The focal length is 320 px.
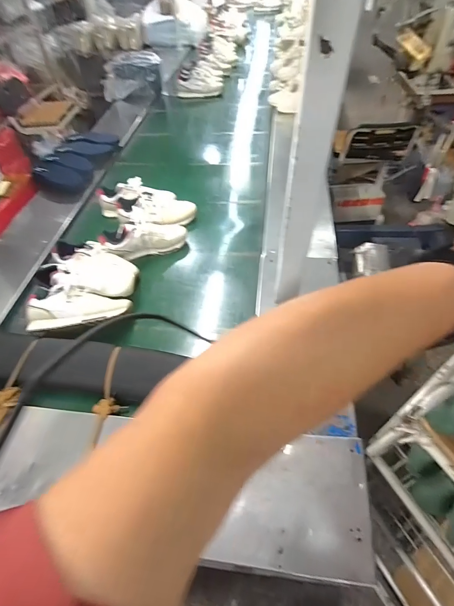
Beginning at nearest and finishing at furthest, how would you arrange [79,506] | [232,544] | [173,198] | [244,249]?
1. [79,506]
2. [232,544]
3. [173,198]
4. [244,249]

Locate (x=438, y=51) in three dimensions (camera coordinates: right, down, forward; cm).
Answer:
(70.5, -83.7, 106.6)

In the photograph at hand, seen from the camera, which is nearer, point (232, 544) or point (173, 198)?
point (232, 544)

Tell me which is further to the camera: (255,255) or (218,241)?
(218,241)

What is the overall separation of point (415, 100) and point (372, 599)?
2.489m

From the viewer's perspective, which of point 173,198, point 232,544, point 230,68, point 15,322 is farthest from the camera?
point 230,68

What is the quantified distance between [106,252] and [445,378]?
95.6cm

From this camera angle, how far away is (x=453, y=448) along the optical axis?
0.496 meters

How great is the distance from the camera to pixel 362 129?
1.656m

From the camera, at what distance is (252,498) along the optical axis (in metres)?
0.618

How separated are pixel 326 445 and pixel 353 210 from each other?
5.984ft

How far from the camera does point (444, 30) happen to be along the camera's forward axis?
102.1 cm

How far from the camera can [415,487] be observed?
63.3 cm

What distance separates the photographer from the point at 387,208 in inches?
88.01

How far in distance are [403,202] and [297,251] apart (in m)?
1.586

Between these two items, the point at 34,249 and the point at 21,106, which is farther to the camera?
the point at 21,106

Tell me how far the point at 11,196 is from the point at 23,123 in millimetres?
1278

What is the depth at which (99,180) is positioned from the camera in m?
1.462

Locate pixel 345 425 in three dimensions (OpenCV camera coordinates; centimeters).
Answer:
(26.5, 27.2, 71.4)

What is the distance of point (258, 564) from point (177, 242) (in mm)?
919

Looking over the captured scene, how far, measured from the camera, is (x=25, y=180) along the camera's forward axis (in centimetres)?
146.9

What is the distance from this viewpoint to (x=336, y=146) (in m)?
1.786

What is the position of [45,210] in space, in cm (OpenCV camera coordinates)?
(-82.8, -42.2, 145.5)
